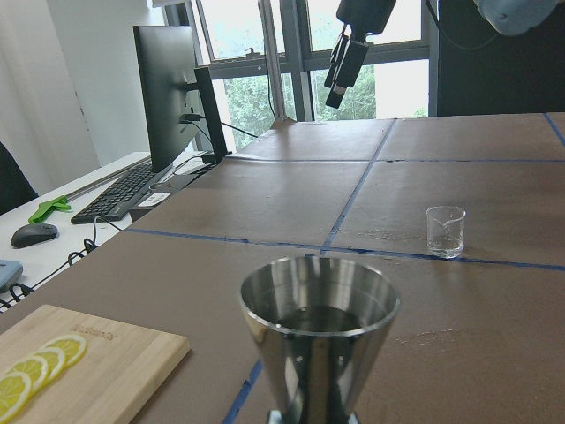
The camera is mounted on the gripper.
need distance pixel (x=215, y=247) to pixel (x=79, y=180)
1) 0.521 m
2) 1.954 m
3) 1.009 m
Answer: 3) 1.009 m
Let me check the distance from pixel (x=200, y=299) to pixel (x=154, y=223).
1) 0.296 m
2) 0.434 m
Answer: 1) 0.296 m
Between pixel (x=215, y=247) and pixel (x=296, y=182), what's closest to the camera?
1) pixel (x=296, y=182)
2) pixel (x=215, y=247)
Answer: 2) pixel (x=215, y=247)
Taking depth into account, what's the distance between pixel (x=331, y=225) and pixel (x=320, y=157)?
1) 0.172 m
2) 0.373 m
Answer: 2) 0.373 m
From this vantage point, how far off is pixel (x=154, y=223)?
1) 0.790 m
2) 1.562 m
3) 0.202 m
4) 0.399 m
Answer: 1) 0.790 m
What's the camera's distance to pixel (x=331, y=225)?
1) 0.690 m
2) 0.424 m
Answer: 1) 0.690 m
